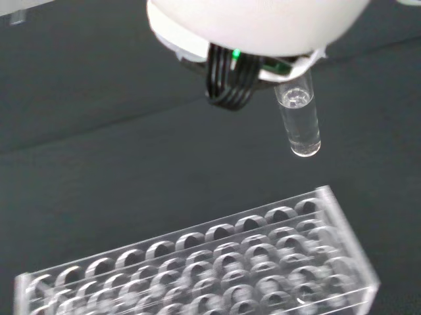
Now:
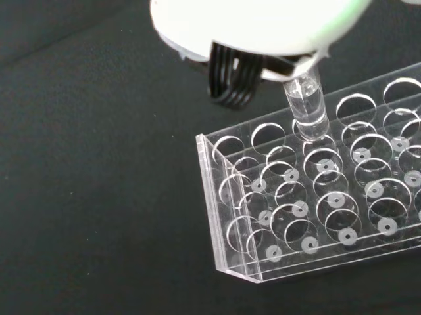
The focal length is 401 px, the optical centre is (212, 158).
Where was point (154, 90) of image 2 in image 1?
[11, 226]
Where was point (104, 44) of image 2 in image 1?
out of view
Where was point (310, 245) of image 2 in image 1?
out of view
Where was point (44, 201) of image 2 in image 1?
out of view
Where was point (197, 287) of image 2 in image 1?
out of view
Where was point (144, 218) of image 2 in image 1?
out of view
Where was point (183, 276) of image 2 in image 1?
out of view
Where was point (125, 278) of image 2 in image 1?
out of view
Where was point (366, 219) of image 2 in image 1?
out of view
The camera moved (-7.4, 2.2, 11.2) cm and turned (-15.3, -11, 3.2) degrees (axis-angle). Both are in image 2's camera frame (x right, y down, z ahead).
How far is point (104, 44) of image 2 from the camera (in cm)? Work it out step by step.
Match in image 1: out of view, so can't triangulate
Depth by eye ≈ 40.3 cm
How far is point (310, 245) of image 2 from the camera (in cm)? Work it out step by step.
Match in image 1: out of view, so can't triangulate
Depth by eye ≈ 26.2 cm
